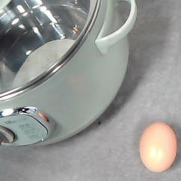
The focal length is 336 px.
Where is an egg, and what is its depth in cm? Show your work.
Location: (158, 146)
Edge pixels: (158, 122), (158, 171)
Apparent size = 171 - 122 = 49 px
Physical size: about 5.7 cm
Distance = focal length * physical size / apparent size = 336 * 5.7 / 49 = 39.1 cm
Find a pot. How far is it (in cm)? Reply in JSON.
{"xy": [36, 63], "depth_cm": 49.8}
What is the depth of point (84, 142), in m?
0.450
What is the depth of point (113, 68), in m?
0.404
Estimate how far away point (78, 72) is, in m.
0.355
